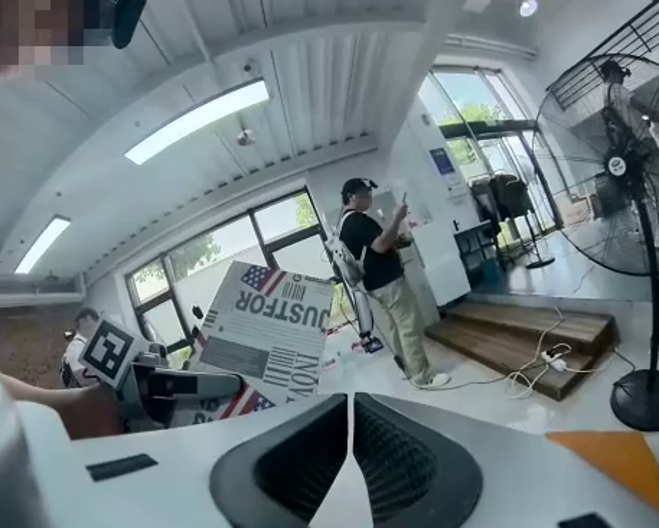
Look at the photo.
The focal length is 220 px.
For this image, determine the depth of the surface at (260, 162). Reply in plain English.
Along the camera's viewing axis, the surface at (260, 162) is 285.1 cm out.
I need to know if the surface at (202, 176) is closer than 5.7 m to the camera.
yes
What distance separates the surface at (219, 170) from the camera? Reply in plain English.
From where the picture was taken, the surface at (219, 170) is about 264.5 cm away.
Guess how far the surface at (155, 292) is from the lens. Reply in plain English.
Relative to the camera, the surface at (155, 292) sits at a depth of 328.0 cm.
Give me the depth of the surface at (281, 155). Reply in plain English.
The surface at (281, 155) sits 289.5 cm from the camera.
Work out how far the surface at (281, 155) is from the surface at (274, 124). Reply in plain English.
The vector from the surface at (281, 155) to the surface at (274, 124) has a length of 63.0 cm.
